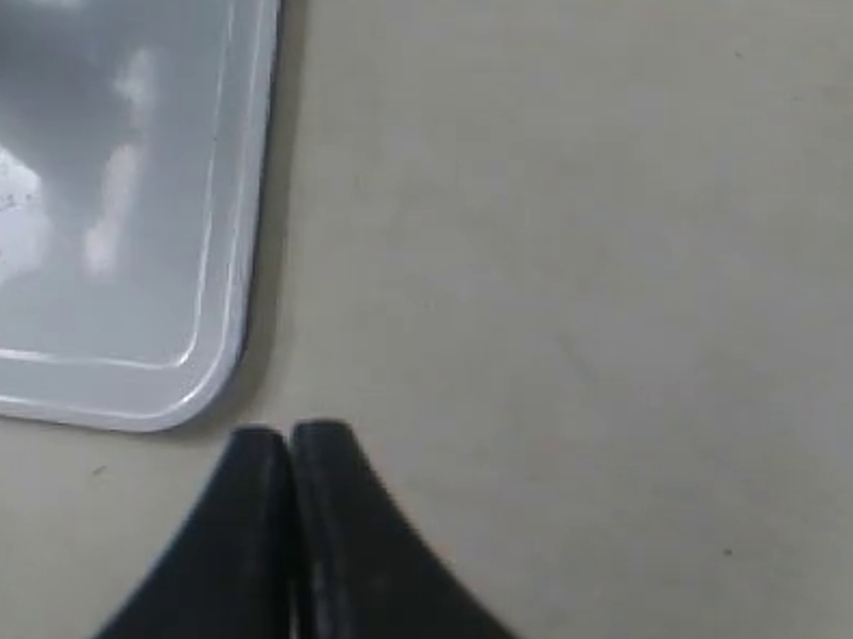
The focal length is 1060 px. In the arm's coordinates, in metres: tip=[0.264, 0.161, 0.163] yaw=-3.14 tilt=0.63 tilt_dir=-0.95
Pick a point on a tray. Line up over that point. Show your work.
Tray: at (7, 199)
Spot straight below the gripper: (530, 437)
Offset right in the picture ≈ -0.169 m
Offset up in the picture ≈ 0.070 m
Picture right, in the arm's axes = (cos(yaw), sin(yaw)) = (cos(-3.14), sin(-3.14)) = (-1.000, -0.002)
Picture up, in the arm's axes = (-sin(yaw), cos(yaw)) = (0.002, -1.000)
Move = offset right · picture right + offset up · picture up = -0.169 · (-1.000, -0.002) + 0.070 · (0.002, -1.000) = (0.169, -0.070) m
Goal = tip + move = (0.264, 0.161) + (0.169, -0.070) = (0.433, 0.091) m
Length of the move = √(0.169² + (-0.070)²) = 0.183 m
Lined up before moving (within 0.02 m)? 0.183 ≥ 0.02, so no
